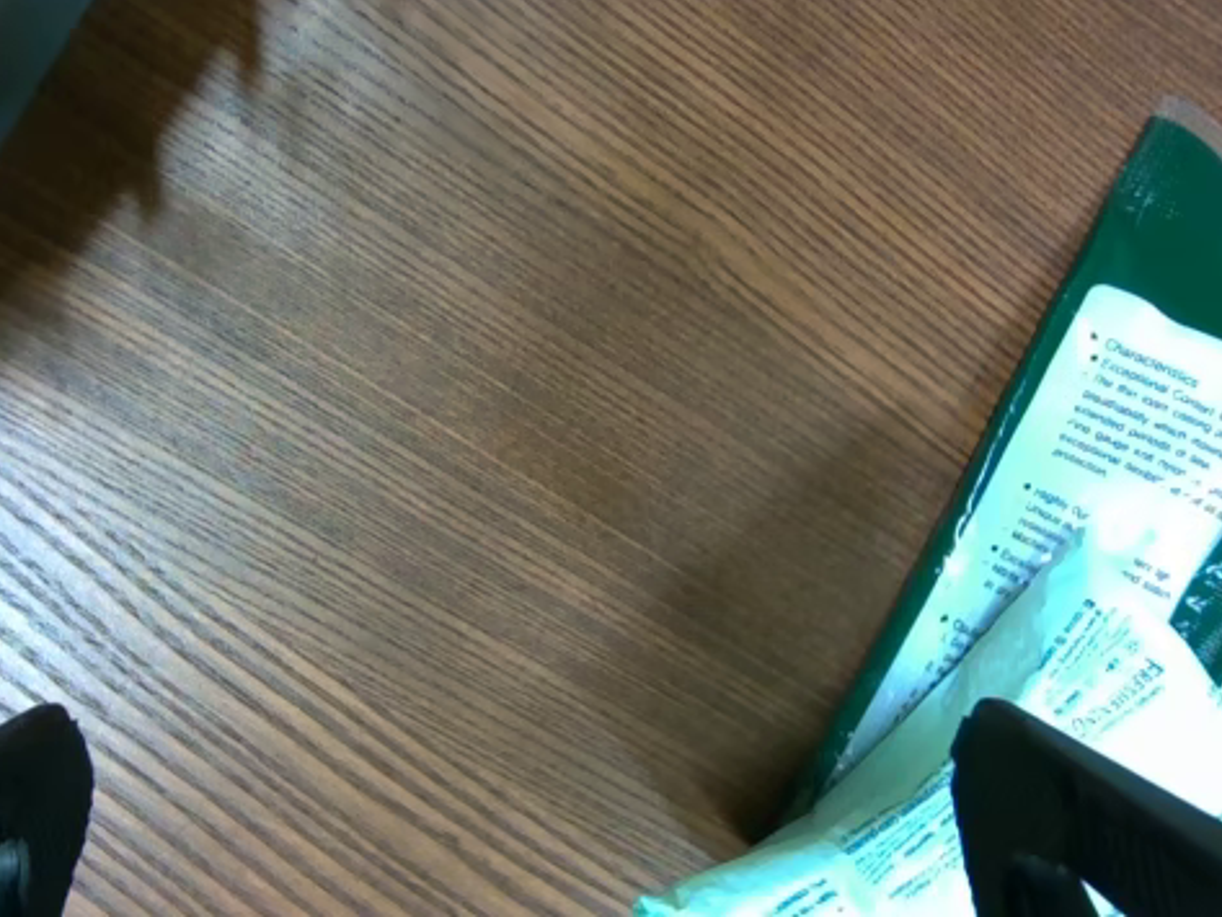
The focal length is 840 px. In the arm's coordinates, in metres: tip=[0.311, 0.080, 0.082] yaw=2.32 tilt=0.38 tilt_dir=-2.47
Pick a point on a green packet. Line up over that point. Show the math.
Green packet: pixel (1187, 347)
Going straight down, the gripper lands at: (511, 573)
Offset right in the image ≈ 0.144 m
Offset up in the image ≈ 0.050 m
Image right, in the arm's axes = (cos(yaw), sin(yaw)) = (cos(2.32), sin(2.32)) = (-0.681, 0.732)
Image up, in the arm's axes = (-sin(yaw), cos(yaw)) = (-0.732, -0.681)
Move = offset right * image right + offset up * image up = 0.144 * (-0.681, 0.732) + 0.050 * (-0.732, -0.681) = (-0.135, 0.071) m
New position = tip + move = (0.311, 0.080) + (-0.135, 0.071) = (0.176, 0.151) m
Length of the move = sqrt((-0.135)^2 + 0.071^2) = 0.153 m
Lined up to begin with (within 0.02 m)? 0.153 >= 0.02, so no
